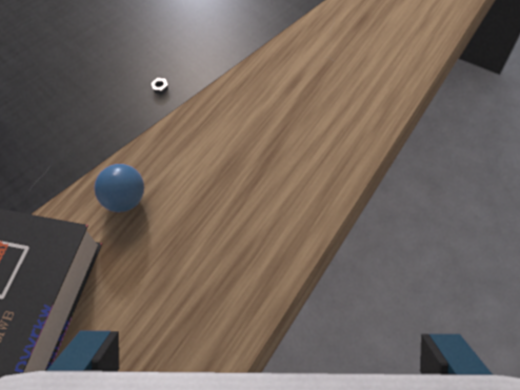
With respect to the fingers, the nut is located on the left.
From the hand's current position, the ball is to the left.
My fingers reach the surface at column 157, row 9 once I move 3.4 in left, 5.8 in up and 9.7 in forward.
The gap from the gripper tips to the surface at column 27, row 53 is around 12.0 in.
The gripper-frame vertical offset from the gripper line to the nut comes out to 3.5 in up.
